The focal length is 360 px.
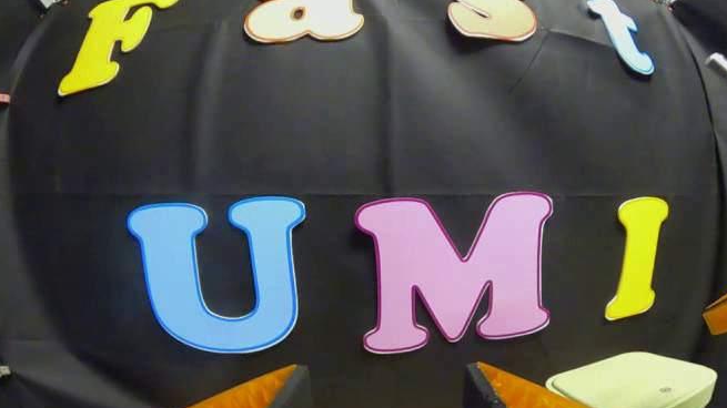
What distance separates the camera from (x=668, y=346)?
59.1 cm

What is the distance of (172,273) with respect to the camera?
22.10 inches

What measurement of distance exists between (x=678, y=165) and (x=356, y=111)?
0.746 metres

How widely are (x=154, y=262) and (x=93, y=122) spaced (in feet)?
1.167

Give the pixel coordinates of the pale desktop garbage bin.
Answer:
(635, 388)

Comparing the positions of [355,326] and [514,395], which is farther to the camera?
[355,326]

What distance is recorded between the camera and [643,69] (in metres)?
0.559

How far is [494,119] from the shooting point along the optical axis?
570 mm

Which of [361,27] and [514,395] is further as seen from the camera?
[361,27]

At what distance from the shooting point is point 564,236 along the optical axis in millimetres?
584

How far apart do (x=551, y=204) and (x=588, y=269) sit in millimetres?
176

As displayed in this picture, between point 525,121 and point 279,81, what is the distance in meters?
0.440

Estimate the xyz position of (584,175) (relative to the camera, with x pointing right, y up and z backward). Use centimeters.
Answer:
(41.6, 6.4, -57.9)

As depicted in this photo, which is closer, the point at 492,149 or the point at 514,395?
the point at 514,395

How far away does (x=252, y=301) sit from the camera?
0.574 metres

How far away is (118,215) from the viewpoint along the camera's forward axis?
56.4 cm

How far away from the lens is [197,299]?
565 millimetres

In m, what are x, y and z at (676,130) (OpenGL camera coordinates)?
(0.735, 0.207, -0.581)
